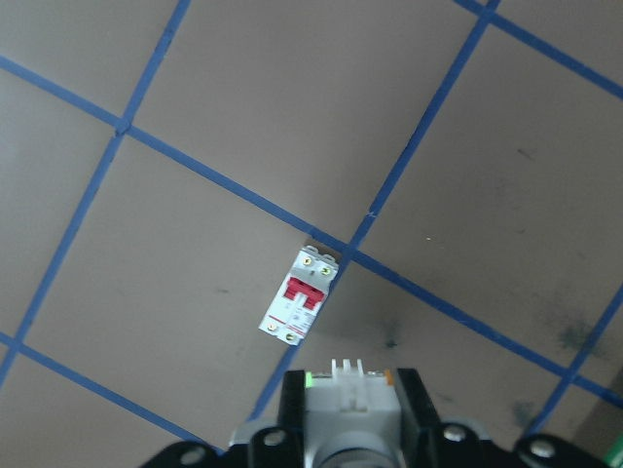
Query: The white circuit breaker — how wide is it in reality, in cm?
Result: 3.6
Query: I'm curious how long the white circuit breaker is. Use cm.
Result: 8.1
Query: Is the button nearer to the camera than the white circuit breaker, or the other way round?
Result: button
